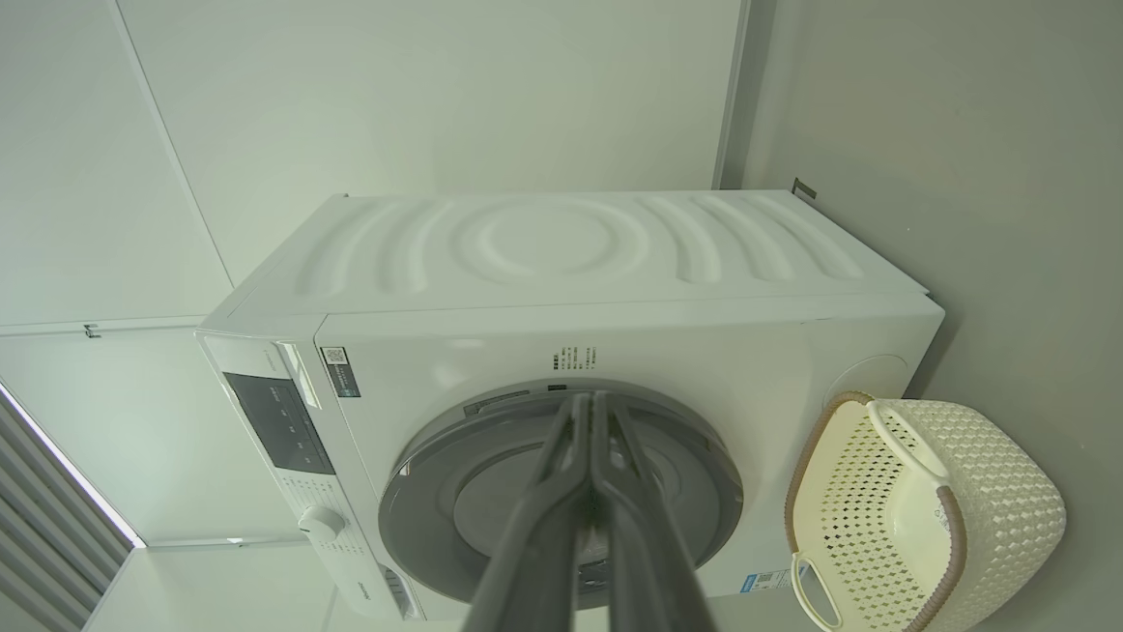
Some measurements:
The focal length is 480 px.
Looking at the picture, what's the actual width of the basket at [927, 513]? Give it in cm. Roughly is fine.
30 centimeters
